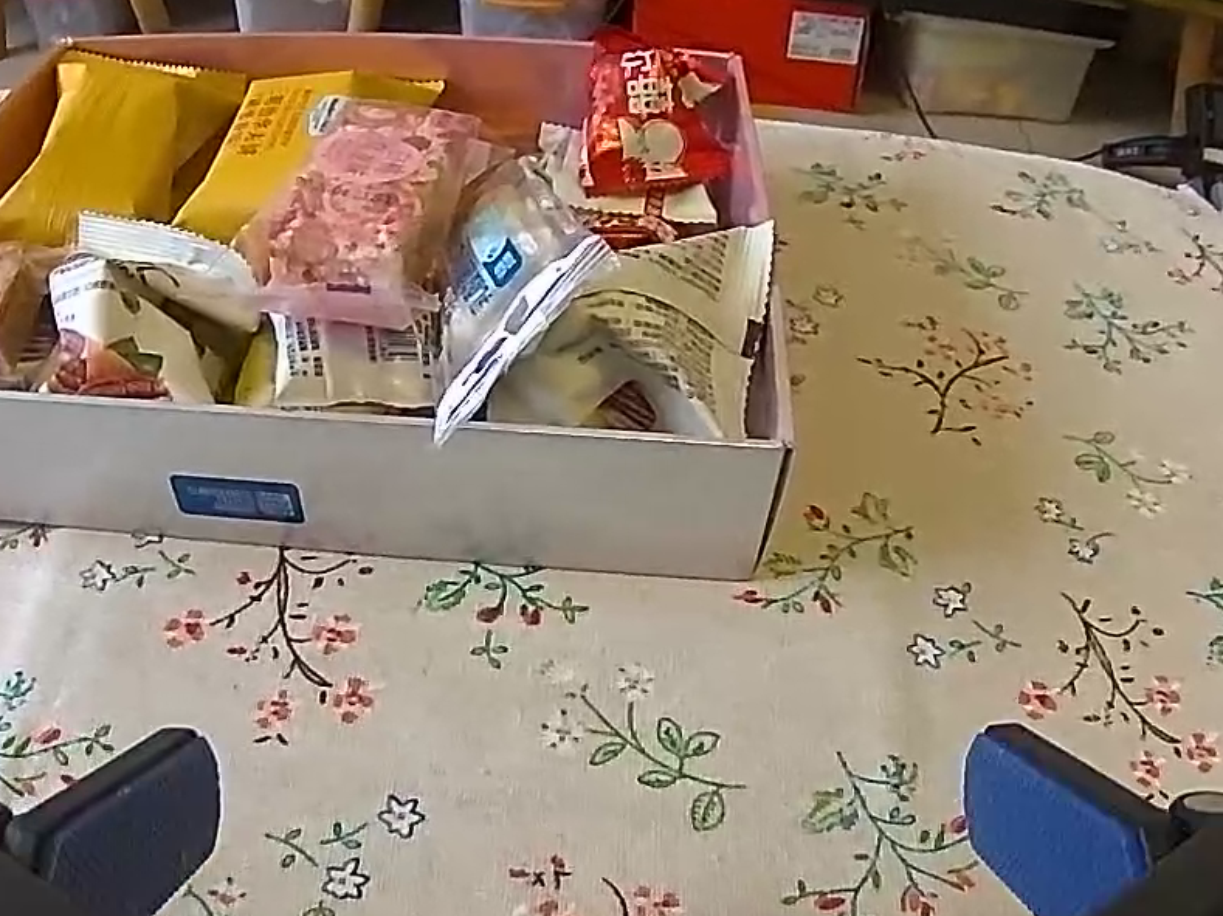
Operator: If this photo were rotated 180 degrees, which side would the white packet at (121, 347) be on, right or left?
Robot: right
Operator: Would a coin placed midway between the crinkly red packet at (647, 138) and the white packet at (121, 347) be on the right of the white packet at (121, 347) in the photo?
Robot: yes
Operator: With y measured upward from the image's bottom edge, is the y of the white packet at (121, 347) less than the y of the yellow packet at (285, 117)?
Robot: yes
Operator: Sweeping your gaze down the frame from its upper edge, which would you notice first, the white packet at (121, 347) or the yellow packet at (285, 117)?
Robot: the yellow packet
Operator: If the yellow packet at (285, 117) were shoved straight away from the crinkly red packet at (647, 138), which way would it slide in the camera's view, right or left?
Robot: left
